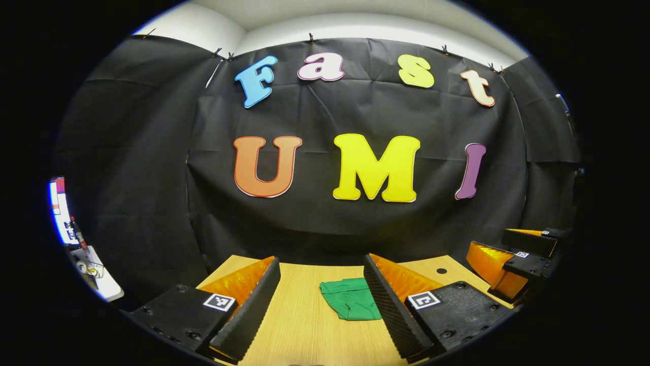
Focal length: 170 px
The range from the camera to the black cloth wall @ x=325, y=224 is 0.61 m.
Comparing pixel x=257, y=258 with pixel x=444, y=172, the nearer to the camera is pixel x=444, y=172.
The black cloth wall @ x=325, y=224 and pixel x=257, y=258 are 0.39 m apart.
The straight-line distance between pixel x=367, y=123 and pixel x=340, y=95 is 0.18 m.
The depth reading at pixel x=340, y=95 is 0.57 m.
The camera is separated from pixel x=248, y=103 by 0.61 m.
